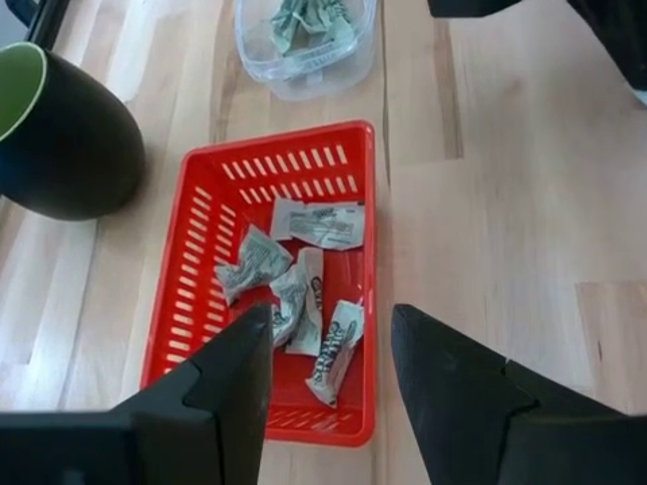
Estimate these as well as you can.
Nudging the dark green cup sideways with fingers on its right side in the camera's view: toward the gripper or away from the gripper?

away from the gripper

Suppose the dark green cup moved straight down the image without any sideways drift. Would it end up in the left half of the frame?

yes

